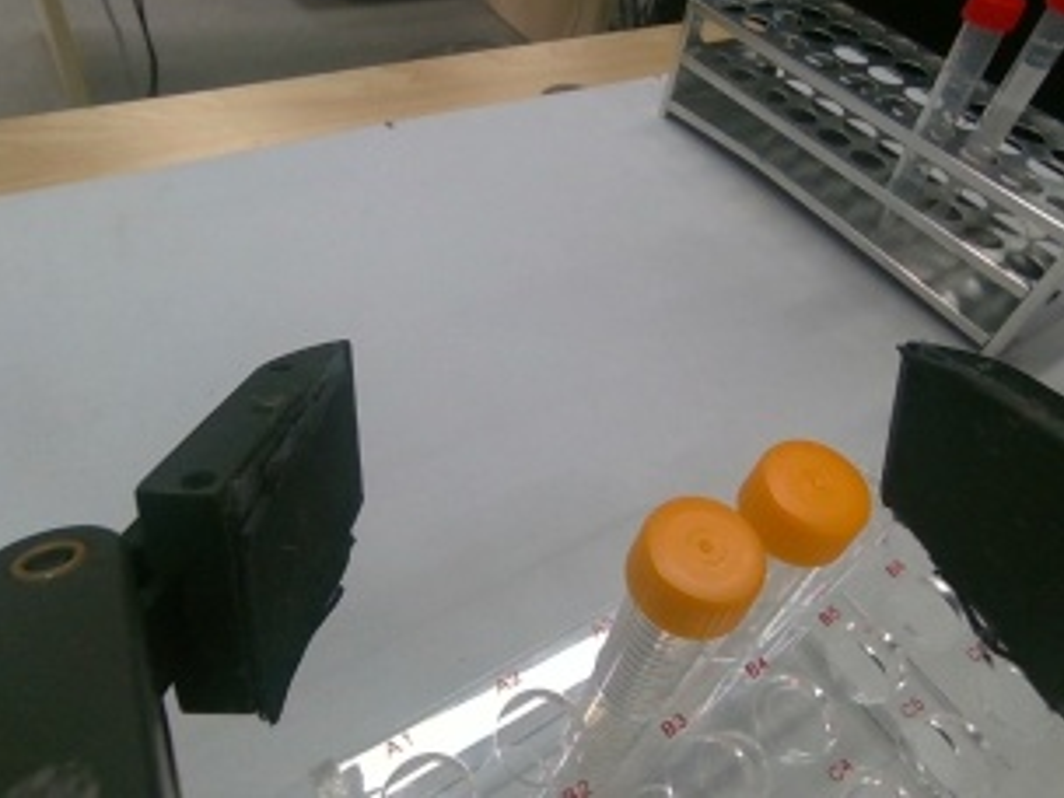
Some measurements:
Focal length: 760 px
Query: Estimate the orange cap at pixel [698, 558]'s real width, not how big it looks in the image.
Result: approx. 20 millimeters
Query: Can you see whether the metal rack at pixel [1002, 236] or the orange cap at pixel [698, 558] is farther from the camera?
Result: the metal rack
